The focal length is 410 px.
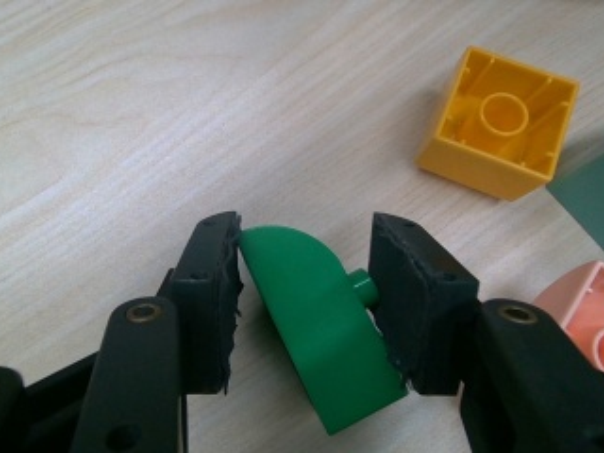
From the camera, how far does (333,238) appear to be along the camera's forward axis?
5.01 inches

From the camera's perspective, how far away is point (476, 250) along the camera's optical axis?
12.8cm

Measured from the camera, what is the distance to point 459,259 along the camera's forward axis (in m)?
0.127

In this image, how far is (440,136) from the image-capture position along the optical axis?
11.3 cm

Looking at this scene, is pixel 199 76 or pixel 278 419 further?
pixel 199 76

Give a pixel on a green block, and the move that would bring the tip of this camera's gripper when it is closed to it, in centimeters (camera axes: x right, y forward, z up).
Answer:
(319, 327), offset (0.3, -2.6, -1.4)

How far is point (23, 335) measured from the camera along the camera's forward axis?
116mm

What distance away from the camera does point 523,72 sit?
11.9 cm

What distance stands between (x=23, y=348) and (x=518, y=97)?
6.48 inches

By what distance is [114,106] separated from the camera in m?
0.136

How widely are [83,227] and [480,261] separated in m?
0.123

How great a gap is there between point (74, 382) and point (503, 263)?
0.384 feet

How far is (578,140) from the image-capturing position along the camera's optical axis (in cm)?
13.9

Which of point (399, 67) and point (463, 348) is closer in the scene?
point (463, 348)

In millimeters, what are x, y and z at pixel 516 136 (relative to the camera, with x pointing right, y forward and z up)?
(58, 116, 24)

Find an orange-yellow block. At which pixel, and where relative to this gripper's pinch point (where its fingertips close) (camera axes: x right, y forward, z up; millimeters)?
[499,121], offset (57, 10, 38)

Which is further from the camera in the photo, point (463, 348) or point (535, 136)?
point (535, 136)

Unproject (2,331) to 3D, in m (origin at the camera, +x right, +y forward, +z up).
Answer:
(-0.090, 0.116, -0.032)

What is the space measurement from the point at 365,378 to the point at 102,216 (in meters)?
0.093
